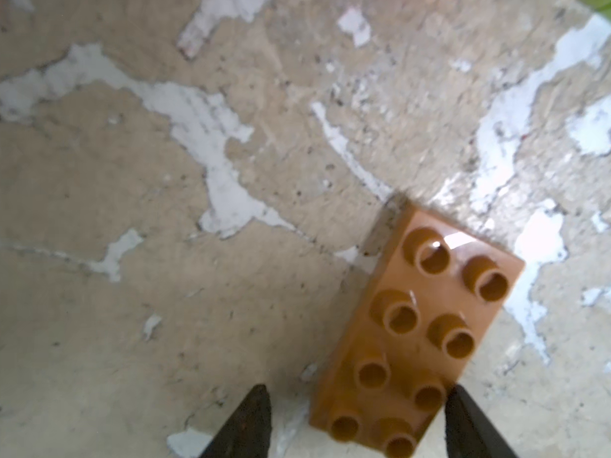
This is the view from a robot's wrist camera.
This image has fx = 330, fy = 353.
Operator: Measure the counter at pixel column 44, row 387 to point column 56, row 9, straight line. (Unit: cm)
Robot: 9.3
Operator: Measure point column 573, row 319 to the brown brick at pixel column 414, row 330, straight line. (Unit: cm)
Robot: 5.2
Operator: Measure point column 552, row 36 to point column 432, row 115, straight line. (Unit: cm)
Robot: 3.3
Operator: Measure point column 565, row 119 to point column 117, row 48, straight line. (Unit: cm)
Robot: 10.8
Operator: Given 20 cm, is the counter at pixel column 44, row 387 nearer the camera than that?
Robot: Yes
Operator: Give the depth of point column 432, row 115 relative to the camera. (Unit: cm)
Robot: 7.7
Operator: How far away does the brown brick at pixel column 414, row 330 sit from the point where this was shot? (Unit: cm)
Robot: 8.0
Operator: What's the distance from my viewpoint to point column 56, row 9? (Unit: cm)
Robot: 8.1
